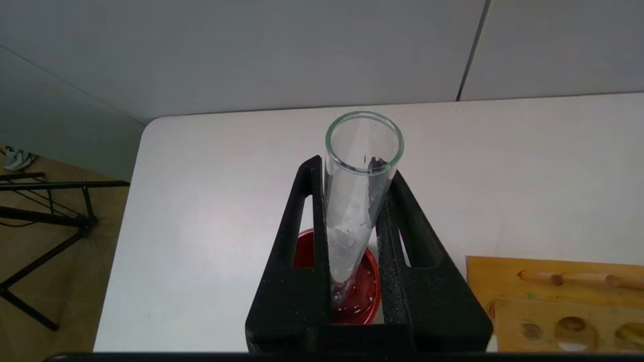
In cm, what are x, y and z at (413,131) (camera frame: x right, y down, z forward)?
(10.1, -5.0, 34.6)

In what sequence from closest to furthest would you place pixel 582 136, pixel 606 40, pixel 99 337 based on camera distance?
pixel 606 40, pixel 582 136, pixel 99 337

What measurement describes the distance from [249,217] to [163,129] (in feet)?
0.593

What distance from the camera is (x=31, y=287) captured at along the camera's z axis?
1372 mm

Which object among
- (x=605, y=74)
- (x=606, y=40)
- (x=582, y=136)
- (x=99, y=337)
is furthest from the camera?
(x=99, y=337)

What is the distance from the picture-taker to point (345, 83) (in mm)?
326

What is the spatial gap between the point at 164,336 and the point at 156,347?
0.54 inches

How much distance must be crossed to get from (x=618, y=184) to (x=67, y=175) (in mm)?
1912

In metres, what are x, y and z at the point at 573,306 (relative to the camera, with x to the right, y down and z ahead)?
(0.155, 0.078, 0.196)

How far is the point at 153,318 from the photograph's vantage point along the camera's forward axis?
1.170 ft

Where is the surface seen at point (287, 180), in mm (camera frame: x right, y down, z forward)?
(-35, 2, 366)

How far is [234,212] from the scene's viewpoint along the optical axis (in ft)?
1.213

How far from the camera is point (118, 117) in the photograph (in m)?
0.450

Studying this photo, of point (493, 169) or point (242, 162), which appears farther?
point (242, 162)

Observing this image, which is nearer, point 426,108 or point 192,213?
point 426,108

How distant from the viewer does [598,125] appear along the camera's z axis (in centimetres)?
30.2

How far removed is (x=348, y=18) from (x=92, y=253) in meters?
1.522

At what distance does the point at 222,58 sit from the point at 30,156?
6.035 ft

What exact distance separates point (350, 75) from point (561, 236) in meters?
0.240

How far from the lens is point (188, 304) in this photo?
0.351 m

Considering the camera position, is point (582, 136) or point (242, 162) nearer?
point (582, 136)

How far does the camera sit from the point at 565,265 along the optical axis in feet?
0.871

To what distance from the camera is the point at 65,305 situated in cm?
129.2
